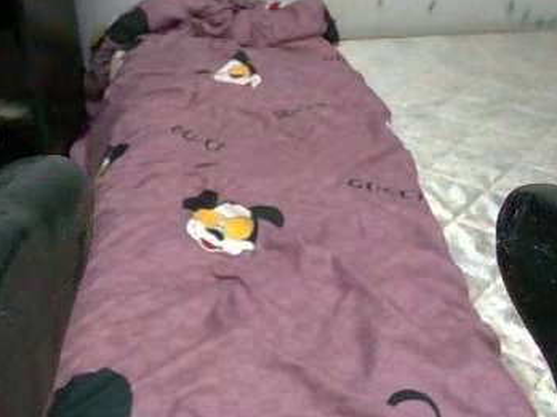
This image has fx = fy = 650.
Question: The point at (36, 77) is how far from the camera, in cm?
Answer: 106

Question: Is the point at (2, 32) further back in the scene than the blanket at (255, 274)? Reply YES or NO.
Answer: YES.

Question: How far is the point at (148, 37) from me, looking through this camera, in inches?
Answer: 50

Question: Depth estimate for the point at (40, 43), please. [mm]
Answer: 1080

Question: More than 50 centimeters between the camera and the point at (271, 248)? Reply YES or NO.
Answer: YES.

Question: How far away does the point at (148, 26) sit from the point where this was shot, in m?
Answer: 1.28

